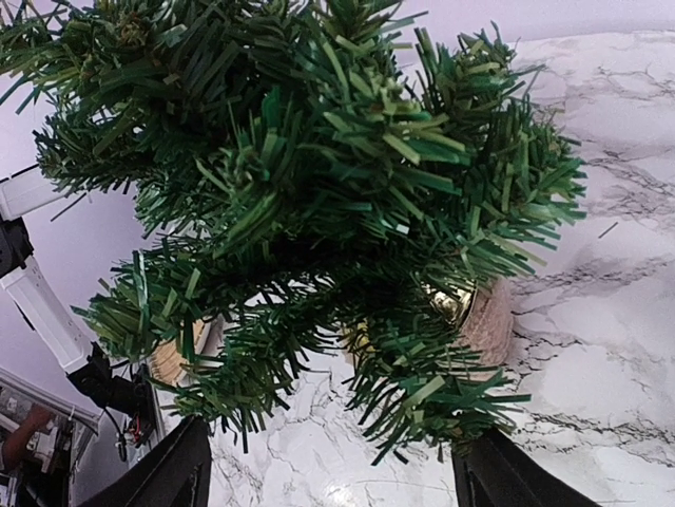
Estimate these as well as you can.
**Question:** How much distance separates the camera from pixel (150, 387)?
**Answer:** 22.9 inches.

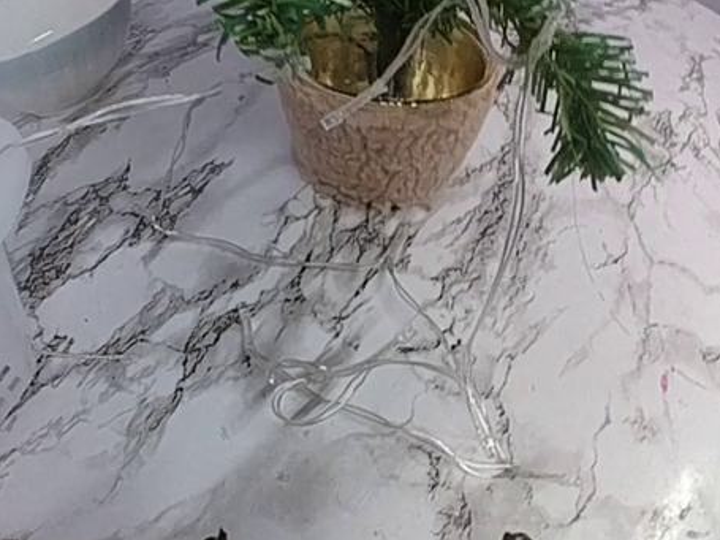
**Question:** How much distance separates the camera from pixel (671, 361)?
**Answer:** 8.6 inches.

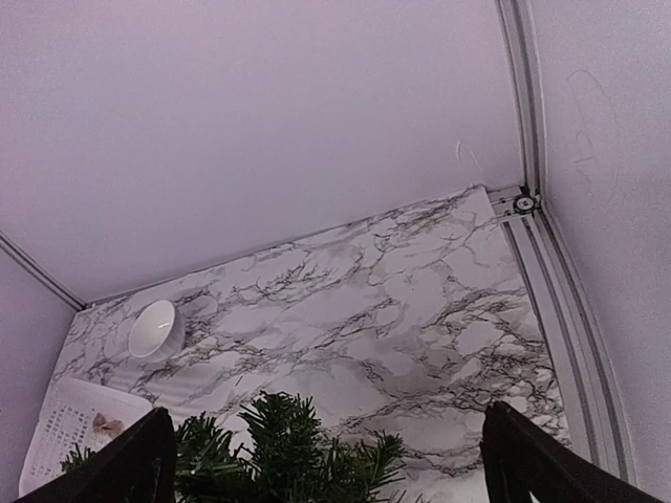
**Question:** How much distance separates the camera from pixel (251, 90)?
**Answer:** 17.9 inches.

